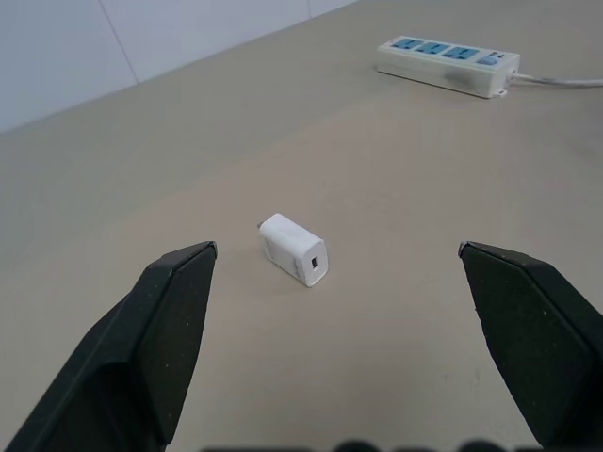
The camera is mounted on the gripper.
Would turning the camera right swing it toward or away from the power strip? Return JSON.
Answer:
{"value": "toward"}
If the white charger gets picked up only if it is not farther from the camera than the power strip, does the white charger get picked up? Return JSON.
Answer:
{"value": "yes"}
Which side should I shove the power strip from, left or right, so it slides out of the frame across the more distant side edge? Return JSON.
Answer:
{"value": "right"}
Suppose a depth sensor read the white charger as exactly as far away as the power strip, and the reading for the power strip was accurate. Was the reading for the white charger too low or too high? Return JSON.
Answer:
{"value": "too high"}
